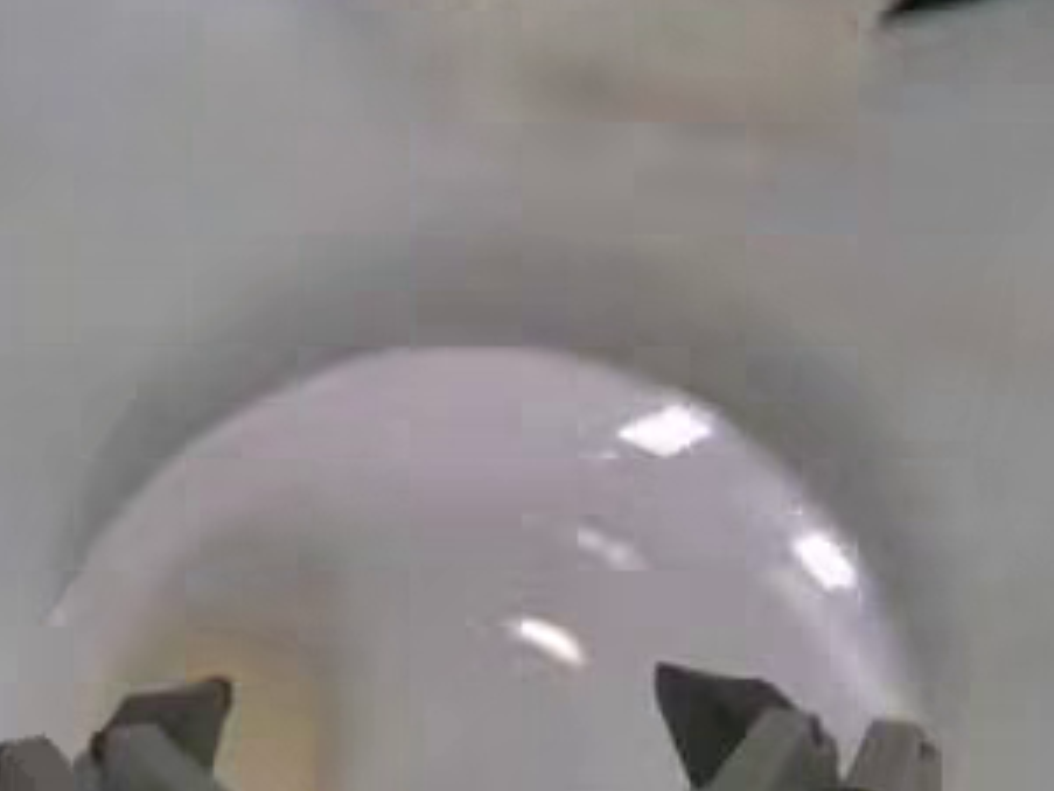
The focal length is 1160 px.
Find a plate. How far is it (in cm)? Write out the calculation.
Position in the image: (481, 544)
Edge pixels: (74, 580), (858, 566)
Apparent size = sqrt((858 - 74)**2 + (580 - 566)**2) = 784 px
Actual size ~ 27.0 cm
Depth = focal length * actual size / apparent size = 1160 * 27.0 / 784 = 39.9 cm
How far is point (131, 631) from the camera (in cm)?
40.2
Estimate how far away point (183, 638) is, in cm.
40.8
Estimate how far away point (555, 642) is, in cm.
41.9
